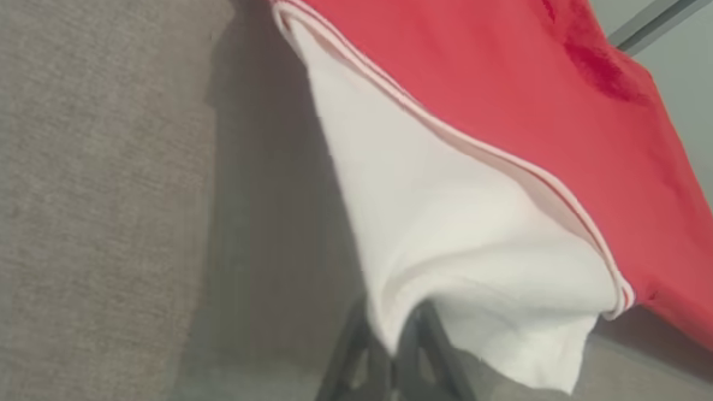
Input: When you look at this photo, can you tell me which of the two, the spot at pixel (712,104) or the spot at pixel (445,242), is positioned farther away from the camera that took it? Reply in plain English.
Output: The spot at pixel (712,104) is more distant.
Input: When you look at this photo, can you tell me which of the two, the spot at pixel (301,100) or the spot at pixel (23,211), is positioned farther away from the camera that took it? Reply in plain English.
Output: The spot at pixel (301,100) is more distant.
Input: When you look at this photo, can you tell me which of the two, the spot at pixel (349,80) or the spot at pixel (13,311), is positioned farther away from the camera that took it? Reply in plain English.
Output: The spot at pixel (349,80) is more distant.
